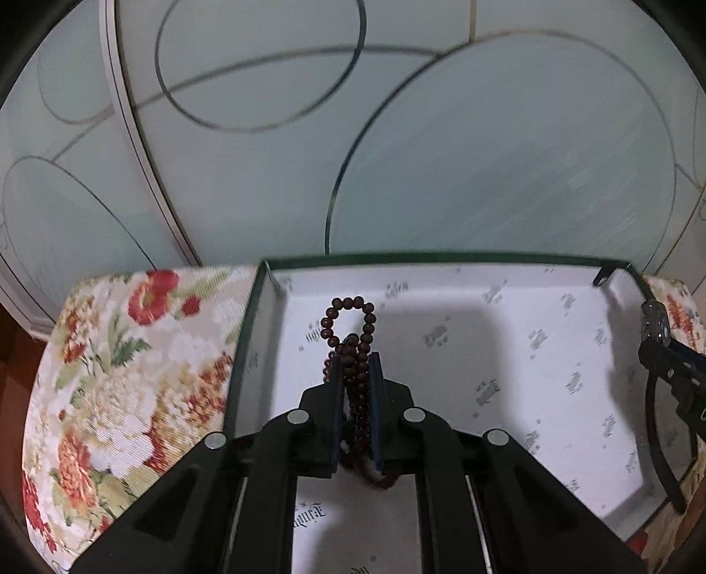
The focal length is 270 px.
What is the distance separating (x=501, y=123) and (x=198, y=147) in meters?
0.228

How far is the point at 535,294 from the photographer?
0.178 meters

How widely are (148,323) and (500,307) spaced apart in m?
0.272

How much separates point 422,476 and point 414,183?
193mm

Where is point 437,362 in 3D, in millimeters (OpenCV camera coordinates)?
(47, 38, 150)

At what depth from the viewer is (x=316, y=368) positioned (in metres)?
0.149

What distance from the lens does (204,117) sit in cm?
14.1

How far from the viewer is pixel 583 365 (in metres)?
0.138

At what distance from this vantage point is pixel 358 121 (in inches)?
6.10

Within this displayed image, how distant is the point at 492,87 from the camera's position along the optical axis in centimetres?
12.5

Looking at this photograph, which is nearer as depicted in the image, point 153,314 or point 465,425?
point 465,425

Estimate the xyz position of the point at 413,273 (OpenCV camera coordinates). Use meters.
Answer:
(0.037, -0.015, 0.170)

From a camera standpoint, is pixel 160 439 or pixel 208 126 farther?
pixel 208 126

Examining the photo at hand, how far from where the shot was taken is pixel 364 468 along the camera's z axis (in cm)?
11.0

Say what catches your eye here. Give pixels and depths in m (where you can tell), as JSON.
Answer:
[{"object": "floral cloth", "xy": [110, 376]}, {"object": "open box", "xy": [246, 344], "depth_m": 0.126}]

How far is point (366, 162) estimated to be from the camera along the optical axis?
0.592 ft

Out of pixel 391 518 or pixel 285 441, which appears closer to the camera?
pixel 285 441

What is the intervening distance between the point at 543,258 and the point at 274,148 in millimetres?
212
